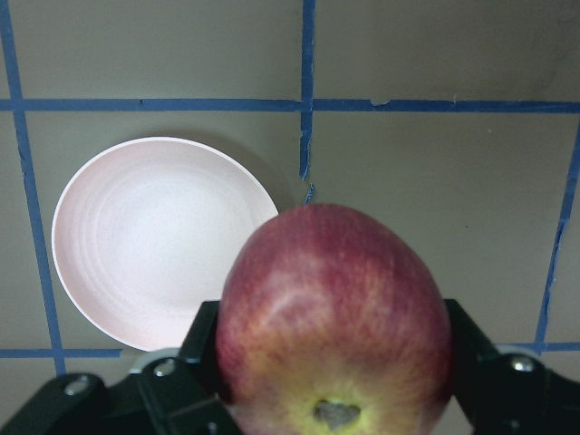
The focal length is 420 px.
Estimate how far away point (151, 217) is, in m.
0.375
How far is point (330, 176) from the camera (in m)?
0.375
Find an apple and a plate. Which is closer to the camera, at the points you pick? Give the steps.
Apple: at (333, 333), depth ≈ 10.4 cm
Plate: at (154, 221), depth ≈ 37.6 cm
Depths: 10.4 < 37.6
Answer: apple
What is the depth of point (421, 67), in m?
0.352
